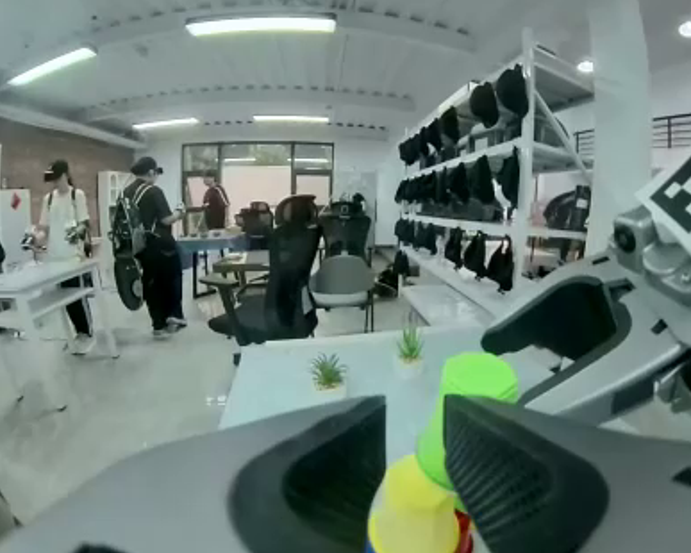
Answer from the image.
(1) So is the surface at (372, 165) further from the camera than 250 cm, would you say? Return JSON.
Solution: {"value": true}
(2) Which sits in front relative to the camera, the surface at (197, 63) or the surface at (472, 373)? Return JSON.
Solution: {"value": "surface at (472, 373)"}
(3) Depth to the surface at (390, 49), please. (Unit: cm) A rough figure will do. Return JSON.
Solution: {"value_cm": 244}
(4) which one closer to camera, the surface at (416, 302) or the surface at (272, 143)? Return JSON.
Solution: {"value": "surface at (416, 302)"}
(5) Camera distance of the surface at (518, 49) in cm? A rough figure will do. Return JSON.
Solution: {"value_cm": 157}
